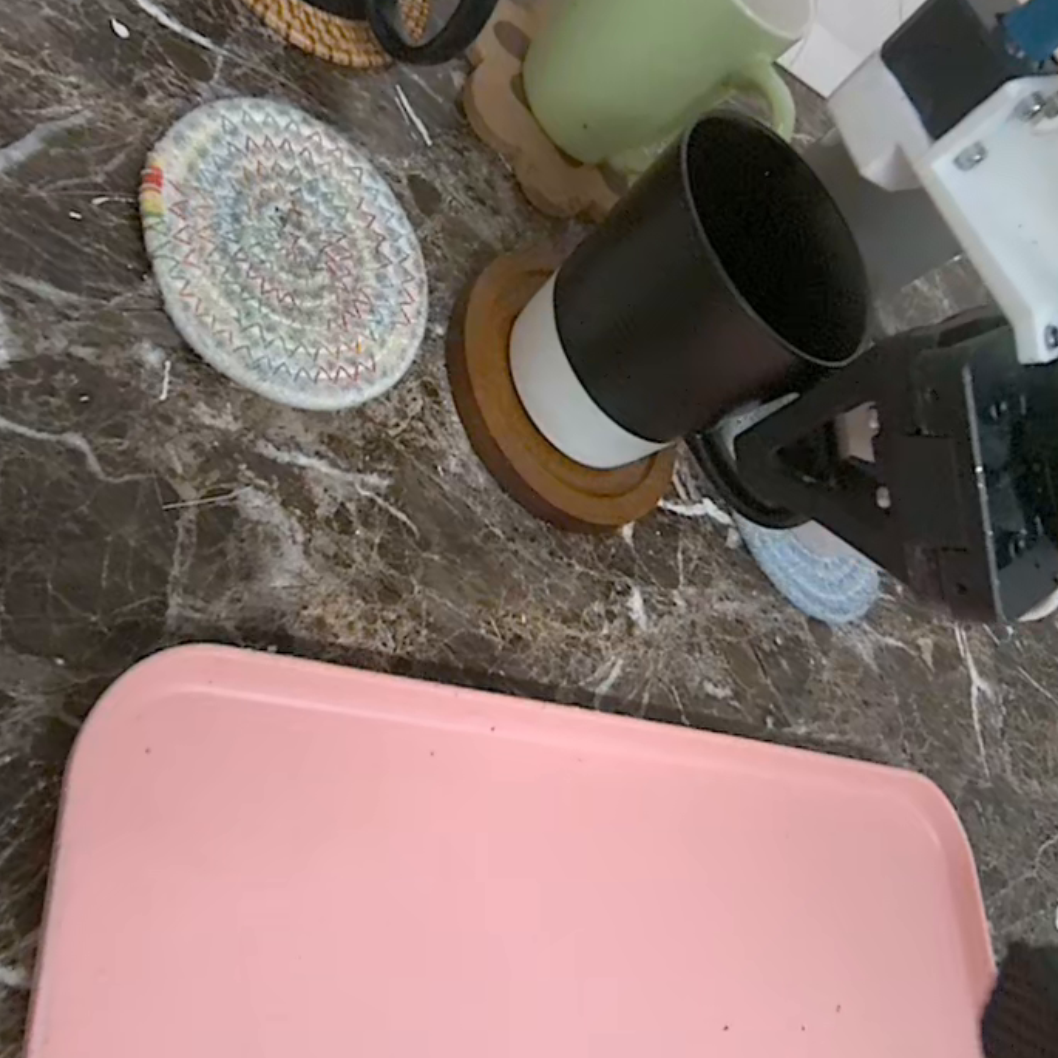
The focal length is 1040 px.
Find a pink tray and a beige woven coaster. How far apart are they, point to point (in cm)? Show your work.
Pink tray: at (451, 944), depth ≈ 29.4 cm
Beige woven coaster: at (289, 252), depth ≈ 34.3 cm
Offset across the image ≈ 19.8 cm
Depth offset = 34.3 − 29.4 = 4.9 cm
Total distance = √(offset across the image² + depth offset²) = √(19.8² + 4.9²) = 20.4 cm
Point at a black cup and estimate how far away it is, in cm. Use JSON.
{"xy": [691, 303], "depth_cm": 31.0}
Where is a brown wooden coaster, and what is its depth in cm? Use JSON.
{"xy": [570, 484], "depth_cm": 38.0}
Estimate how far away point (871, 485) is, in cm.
31.4
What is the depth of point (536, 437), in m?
0.377
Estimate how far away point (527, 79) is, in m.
0.456
